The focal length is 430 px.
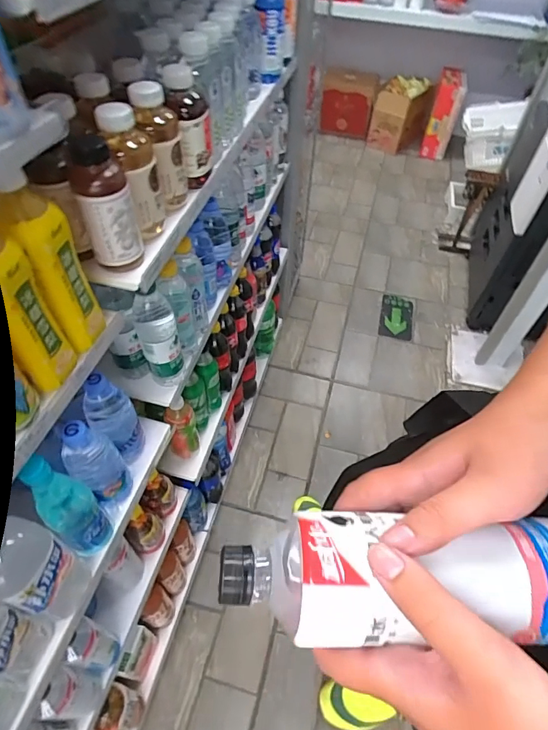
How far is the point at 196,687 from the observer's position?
43.63 inches

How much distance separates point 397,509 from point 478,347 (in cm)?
185.1

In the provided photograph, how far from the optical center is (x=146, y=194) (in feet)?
1.77

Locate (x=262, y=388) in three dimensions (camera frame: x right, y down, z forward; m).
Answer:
(-0.048, 0.094, 1.705)

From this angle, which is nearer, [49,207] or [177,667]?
[49,207]

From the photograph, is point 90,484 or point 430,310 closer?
point 90,484

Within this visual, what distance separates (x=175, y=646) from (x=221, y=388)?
718 millimetres

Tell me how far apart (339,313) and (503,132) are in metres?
1.25

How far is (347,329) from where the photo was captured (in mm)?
1945

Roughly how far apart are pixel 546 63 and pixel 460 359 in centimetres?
142.2

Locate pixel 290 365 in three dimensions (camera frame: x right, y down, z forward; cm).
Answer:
(6.9, 0.0, 178.9)

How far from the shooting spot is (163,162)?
576 millimetres

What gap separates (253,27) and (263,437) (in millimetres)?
1178

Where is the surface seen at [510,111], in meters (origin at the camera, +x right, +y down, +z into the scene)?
(1.242, -1.330, 2.240)

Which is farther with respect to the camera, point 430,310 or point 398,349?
point 430,310

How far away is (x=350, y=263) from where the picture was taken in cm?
228.3

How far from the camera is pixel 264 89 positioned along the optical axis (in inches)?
38.63

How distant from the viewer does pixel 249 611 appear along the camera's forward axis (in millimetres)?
1269

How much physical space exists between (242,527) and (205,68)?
1.21 meters

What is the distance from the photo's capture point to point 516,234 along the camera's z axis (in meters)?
1.60

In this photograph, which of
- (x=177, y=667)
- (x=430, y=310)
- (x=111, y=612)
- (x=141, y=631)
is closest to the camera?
(x=111, y=612)

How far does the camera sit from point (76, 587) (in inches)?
23.30

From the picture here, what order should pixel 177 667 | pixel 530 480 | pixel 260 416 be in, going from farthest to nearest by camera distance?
pixel 260 416 > pixel 177 667 > pixel 530 480
